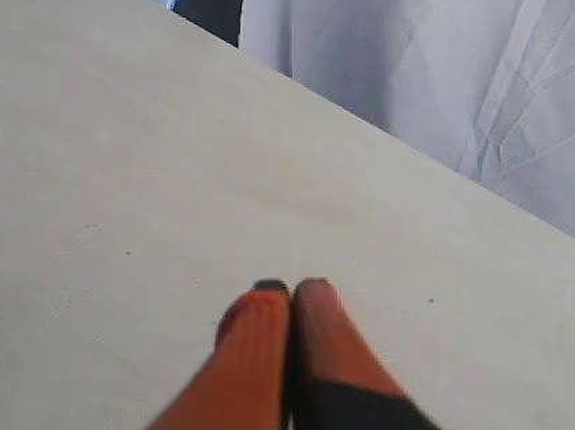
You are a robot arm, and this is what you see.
[INFO] farther item, the point at column 366, row 296 vs the point at column 430, row 7: The point at column 430, row 7
[INFO] the point at column 424, row 374 range from camera: 40 cm
[INFO] distant one of the point at column 458, row 285, the point at column 398, row 21: The point at column 398, row 21
[INFO] the point at column 484, row 77 camera distance: 73 cm
